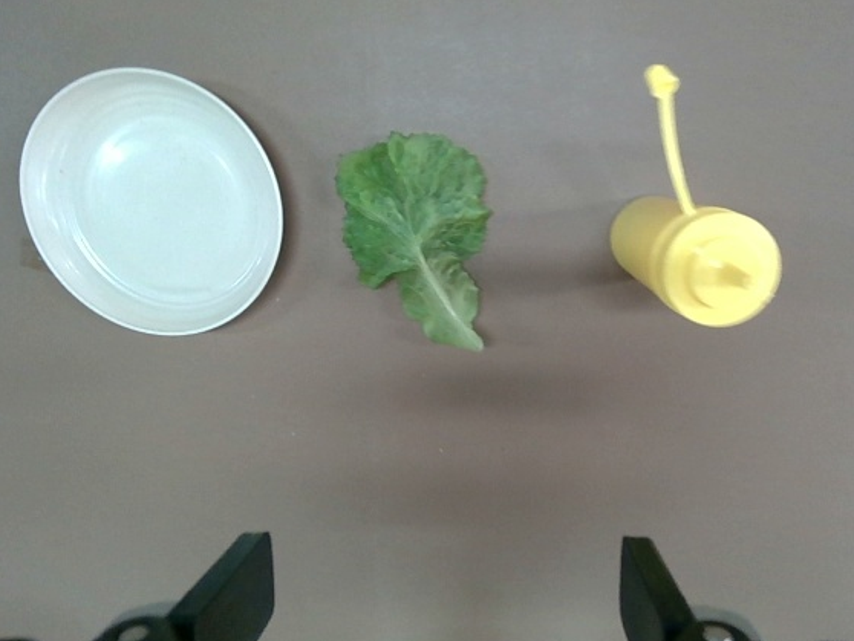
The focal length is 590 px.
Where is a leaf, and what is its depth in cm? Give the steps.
Location: (412, 188)
Opposite edges: (409, 315), (416, 134)
Size in pixels = √((416 − 409)² + (315 − 134)²) = 181 px
True size ≈ 13.8 cm
Distance = focal length × true size / size in pixels = 590 × 13.8 / 181 = 45.0 cm
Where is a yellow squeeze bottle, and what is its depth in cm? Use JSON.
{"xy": [707, 260], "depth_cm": 30.3}
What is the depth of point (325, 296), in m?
0.489
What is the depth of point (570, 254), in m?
0.476
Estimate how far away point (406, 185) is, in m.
0.449
